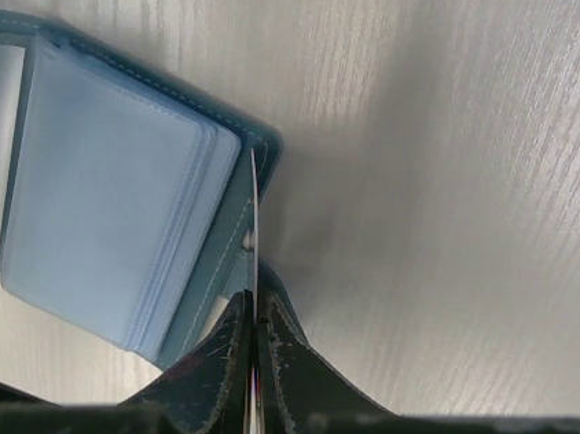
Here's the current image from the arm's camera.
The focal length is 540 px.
What's the depth of the spot at column 528, row 154 in this frame in meters? 0.139 meters.
What's the depth to the spot at column 65, row 313 in meters? 0.191 meters.
Distance of the spot at column 160, row 21 from the lens in meters? 0.152 meters.
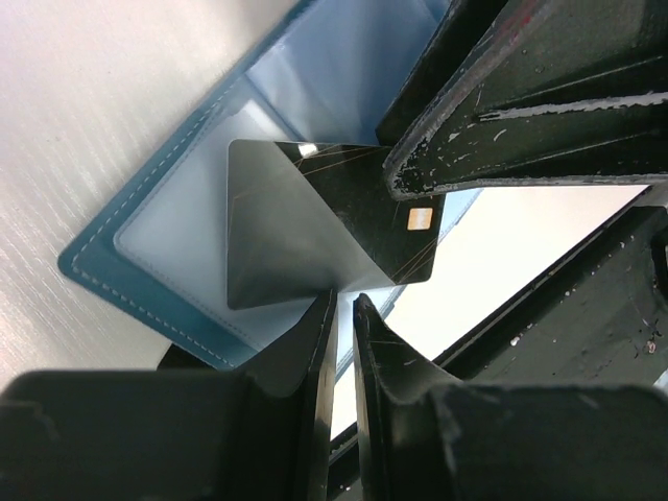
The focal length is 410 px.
What's the depth of the spot at column 445, row 167 in this frame in meters? 0.120 meters.
What's the depth to the spot at column 216, row 67 in meters? 0.125 meters.
Distance of the spot at column 240, row 362 from the lens in meters? 0.142 meters.
